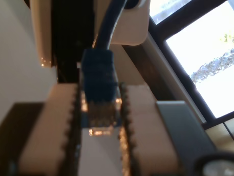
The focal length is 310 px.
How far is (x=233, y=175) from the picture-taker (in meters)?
0.072

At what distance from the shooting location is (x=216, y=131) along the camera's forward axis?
7.858 ft

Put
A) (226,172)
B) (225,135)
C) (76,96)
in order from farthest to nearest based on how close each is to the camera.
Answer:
(225,135)
(76,96)
(226,172)

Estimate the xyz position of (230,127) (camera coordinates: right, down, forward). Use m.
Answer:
(0.840, 0.294, 2.368)

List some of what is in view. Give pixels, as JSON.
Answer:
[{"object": "cable", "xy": [98, 87]}]

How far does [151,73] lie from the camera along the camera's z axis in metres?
2.313

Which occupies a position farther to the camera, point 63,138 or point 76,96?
point 76,96

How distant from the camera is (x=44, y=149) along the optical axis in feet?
0.264

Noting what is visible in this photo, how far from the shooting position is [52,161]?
7.7 centimetres

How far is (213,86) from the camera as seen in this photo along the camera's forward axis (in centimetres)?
234.8

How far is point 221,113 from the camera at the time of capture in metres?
2.361

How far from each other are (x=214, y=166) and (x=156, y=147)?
0.051ft

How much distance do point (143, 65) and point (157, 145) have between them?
2260 mm

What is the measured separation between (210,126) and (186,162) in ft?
8.010

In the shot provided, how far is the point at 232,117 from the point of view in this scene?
234.8 centimetres

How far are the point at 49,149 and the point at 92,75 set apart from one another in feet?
0.170

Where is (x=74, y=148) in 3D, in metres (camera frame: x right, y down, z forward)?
(-0.011, 0.015, 0.077)
